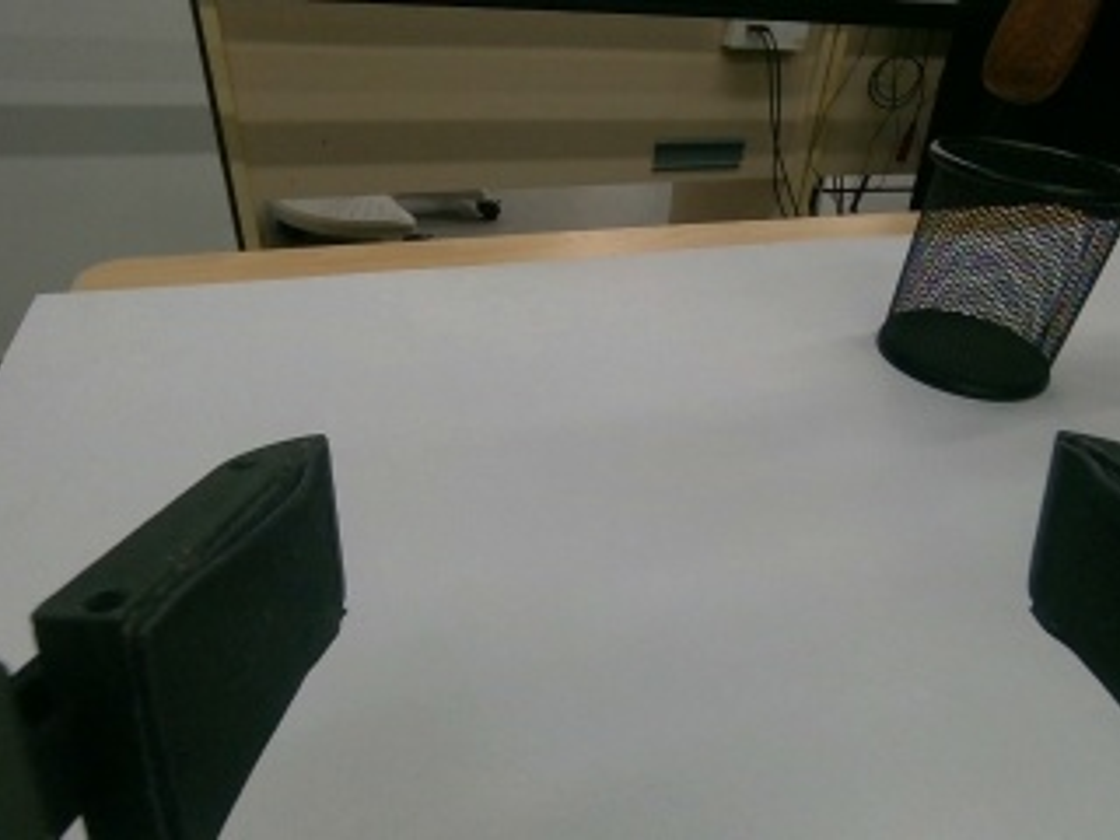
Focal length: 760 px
How long does the cup measure from end to end? Tell me briefly.
I'd put the cup at 123 mm.
What depth would a depth sensor at the camera report for the cup? Tell me briefly.
Approximately 322 mm.
